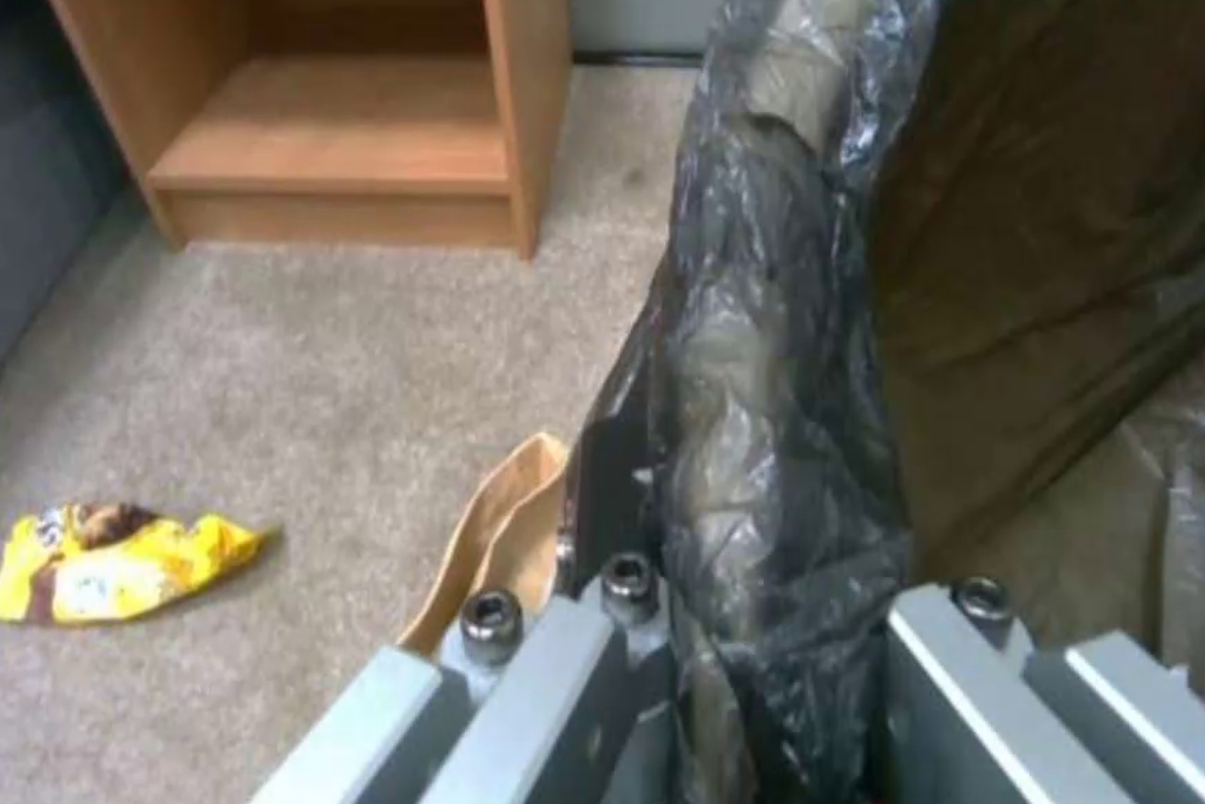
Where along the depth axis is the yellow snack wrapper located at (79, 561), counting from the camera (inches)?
Estimated at 18.4 inches.

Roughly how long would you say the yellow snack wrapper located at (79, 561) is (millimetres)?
It's about 164 millimetres long.

